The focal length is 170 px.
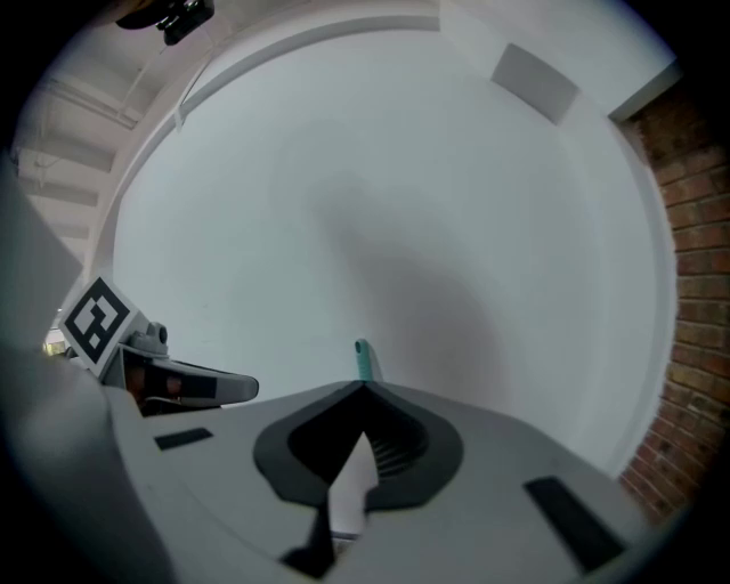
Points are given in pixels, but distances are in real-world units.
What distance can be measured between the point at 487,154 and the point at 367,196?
26.3 centimetres

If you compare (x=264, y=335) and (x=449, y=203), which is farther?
(x=264, y=335)

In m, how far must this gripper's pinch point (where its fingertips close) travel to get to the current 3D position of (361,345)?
0.18

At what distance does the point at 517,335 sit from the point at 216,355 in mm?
671

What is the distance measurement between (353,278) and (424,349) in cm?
17.3

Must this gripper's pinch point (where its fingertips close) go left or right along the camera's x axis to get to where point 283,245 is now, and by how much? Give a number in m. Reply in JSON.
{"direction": "left", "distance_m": 0.150}

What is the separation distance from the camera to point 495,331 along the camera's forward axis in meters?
0.26

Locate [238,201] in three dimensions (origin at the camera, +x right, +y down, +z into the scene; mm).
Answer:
(-290, -209, 312)

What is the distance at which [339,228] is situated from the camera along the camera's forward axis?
0.946 ft

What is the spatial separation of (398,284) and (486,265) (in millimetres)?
158

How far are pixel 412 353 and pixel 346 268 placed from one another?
185 millimetres

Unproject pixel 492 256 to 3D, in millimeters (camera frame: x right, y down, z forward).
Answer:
(218, -64, 256)

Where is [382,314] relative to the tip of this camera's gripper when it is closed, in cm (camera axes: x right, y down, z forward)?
(3.5, -1.7, 17.9)

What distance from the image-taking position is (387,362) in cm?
28.8

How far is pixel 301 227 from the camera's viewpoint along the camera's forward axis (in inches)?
11.68

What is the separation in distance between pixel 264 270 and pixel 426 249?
30.6 cm

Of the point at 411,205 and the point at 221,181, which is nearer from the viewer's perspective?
the point at 411,205

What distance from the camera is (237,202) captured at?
1.026 ft

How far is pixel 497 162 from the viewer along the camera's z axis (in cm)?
24.1

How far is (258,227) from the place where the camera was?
1.011ft

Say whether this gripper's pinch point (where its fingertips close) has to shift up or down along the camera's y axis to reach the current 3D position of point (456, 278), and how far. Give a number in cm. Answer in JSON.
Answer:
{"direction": "up", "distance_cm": 7.6}

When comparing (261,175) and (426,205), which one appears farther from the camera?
(261,175)

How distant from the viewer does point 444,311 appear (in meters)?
0.27

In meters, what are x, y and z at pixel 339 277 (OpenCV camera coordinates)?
(-0.046, -0.026, 0.293)

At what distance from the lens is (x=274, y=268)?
1.009 feet
